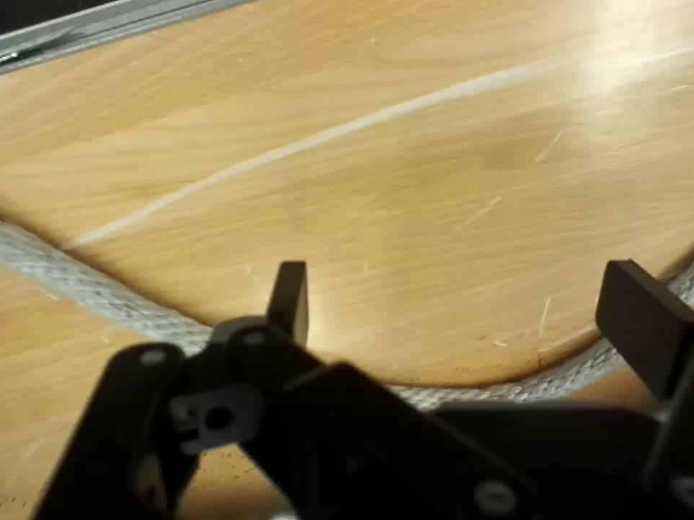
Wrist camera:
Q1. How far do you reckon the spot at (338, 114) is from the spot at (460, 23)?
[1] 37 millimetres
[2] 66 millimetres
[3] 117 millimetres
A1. 2

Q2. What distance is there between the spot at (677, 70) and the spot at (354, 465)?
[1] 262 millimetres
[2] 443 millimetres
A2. 1

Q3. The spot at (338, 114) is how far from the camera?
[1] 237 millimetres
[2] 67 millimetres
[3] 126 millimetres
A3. 1

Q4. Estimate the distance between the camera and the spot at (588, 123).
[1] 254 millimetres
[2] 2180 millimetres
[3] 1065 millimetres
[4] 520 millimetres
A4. 1

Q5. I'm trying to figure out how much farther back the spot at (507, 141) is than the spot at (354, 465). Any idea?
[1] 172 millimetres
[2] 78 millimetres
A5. 1

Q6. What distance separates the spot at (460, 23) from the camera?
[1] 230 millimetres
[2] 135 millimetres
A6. 1

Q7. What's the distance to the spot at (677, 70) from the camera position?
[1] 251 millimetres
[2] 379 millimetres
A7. 1

